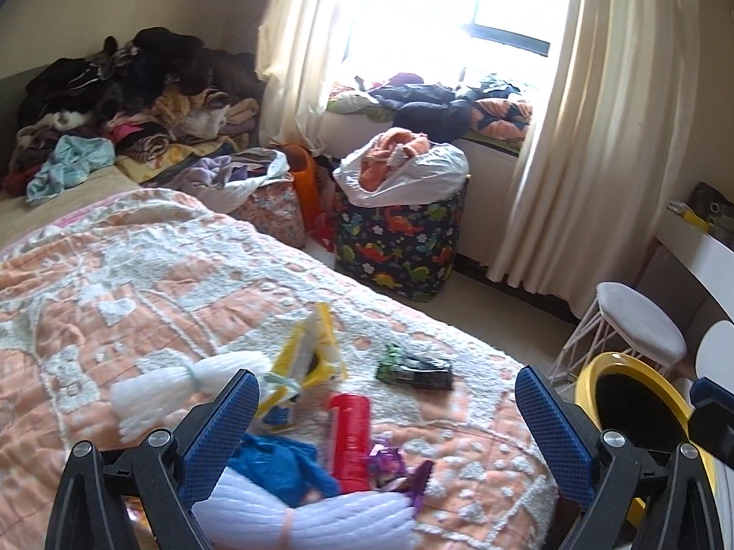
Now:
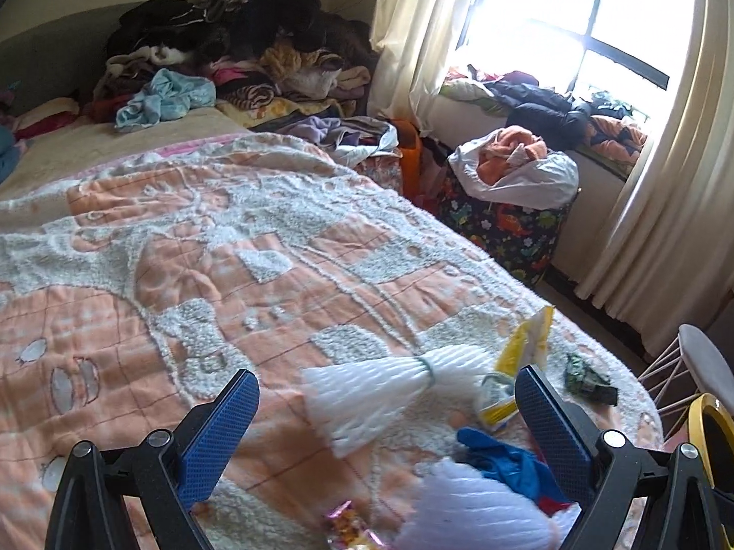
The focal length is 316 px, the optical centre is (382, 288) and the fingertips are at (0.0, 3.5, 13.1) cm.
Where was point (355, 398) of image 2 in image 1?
[131, 399]
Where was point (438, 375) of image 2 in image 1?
[200, 378]
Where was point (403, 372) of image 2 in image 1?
[166, 377]
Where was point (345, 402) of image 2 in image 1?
[126, 405]
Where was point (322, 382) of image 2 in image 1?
[115, 390]
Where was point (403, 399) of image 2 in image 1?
[170, 399]
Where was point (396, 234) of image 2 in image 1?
[223, 263]
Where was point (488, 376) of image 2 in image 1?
[258, 376]
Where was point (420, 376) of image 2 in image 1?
[181, 380]
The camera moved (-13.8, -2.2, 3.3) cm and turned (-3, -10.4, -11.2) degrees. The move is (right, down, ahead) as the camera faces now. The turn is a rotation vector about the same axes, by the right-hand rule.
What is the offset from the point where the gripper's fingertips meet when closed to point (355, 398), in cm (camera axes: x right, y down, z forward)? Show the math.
Same point in image 1: (131, 399)
Lens distortion: too large to triangulate
Depth by eye ≈ 15.5 cm
Right of the camera ≈ -1.4 cm
Down from the camera ≈ 5.7 cm
From the fingertips = (right, down, depth) − fingertips = (-1.4, 5.7, 15.5) − (0.0, 3.5, 13.1) = (-1.4, 2.2, 2.4) cm
Between the fingers? no
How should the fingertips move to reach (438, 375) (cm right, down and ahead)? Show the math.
Same point in image 1: (200, 378)
Lens distortion: too large to triangulate
Depth by eye ≈ 18.6 cm
Right of the camera ≈ 3.4 cm
Down from the camera ≈ 5.4 cm
From the fingertips = (right, down, depth) − fingertips = (3.4, 5.4, 18.6) − (0.0, 3.5, 13.1) = (3.4, 1.9, 5.5) cm
Between the fingers? no
